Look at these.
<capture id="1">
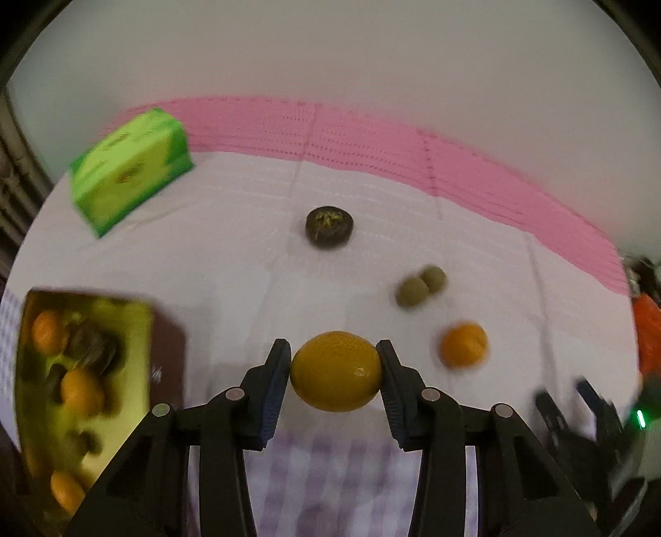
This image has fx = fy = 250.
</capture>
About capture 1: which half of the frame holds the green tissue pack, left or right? Left.
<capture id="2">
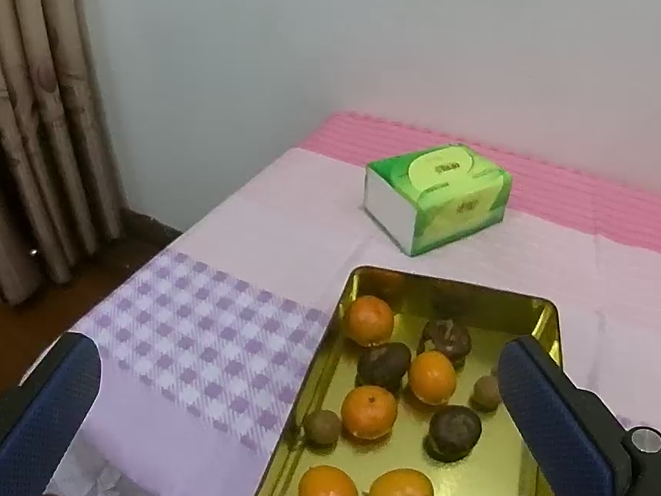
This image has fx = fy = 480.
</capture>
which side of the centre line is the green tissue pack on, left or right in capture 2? Right.
